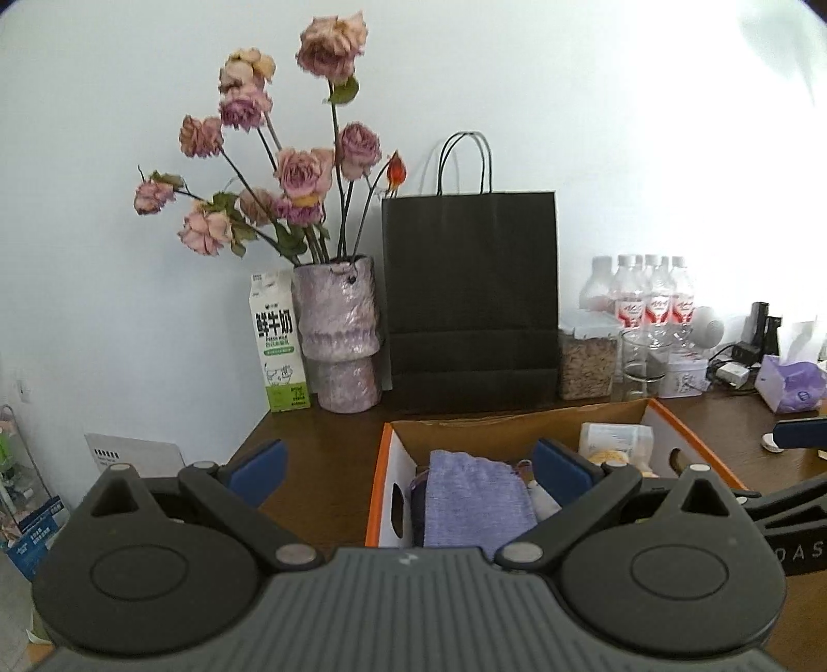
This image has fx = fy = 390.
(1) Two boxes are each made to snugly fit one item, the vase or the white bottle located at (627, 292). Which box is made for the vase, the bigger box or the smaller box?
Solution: the bigger box
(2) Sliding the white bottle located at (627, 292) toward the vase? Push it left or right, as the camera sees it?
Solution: left
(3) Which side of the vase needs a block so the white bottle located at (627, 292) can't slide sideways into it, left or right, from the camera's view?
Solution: right
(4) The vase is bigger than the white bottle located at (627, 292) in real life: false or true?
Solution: true
